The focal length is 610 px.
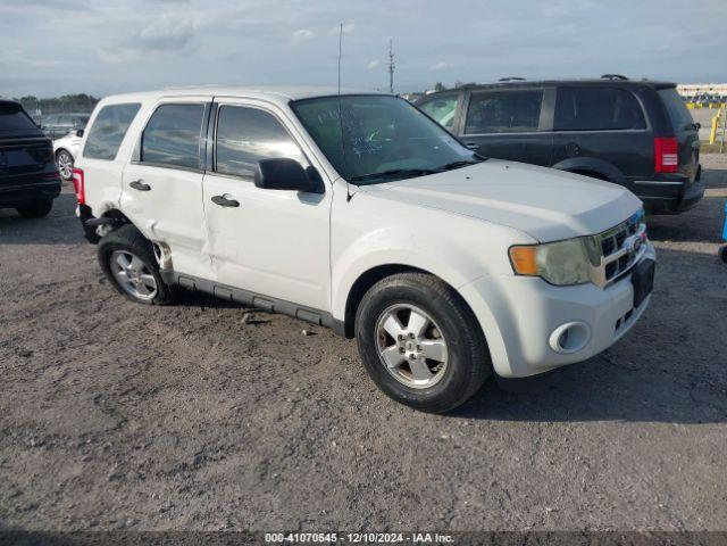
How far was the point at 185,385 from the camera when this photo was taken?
4020mm

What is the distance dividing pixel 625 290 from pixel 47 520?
310 cm

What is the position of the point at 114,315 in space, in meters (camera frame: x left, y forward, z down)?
(2.14, 5.28, 0.37)

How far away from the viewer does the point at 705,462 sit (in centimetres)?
306

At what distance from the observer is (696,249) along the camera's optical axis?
689 centimetres

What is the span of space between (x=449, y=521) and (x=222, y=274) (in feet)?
8.15

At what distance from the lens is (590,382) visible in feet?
12.8

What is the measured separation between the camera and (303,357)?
436cm

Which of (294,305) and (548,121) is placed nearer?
(294,305)

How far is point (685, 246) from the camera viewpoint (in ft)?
23.2

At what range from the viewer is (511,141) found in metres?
7.70

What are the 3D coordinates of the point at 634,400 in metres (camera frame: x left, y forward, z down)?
(-1.62, 3.67, 0.76)

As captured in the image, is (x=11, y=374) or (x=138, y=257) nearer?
(x=11, y=374)

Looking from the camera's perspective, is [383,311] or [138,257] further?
[138,257]

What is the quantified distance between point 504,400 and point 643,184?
438 cm

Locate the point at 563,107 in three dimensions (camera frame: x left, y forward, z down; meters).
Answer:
(-2.44, 7.48, -2.01)

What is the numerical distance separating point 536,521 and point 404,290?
4.30ft

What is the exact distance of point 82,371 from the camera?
4.25m

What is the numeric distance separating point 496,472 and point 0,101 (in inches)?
357

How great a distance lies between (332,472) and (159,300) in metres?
2.89

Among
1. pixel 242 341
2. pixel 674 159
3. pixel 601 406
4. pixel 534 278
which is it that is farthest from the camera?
pixel 674 159

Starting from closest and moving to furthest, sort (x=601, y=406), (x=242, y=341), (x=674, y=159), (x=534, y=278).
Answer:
(x=534, y=278) < (x=601, y=406) < (x=242, y=341) < (x=674, y=159)

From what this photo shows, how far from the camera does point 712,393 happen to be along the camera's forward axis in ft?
12.2
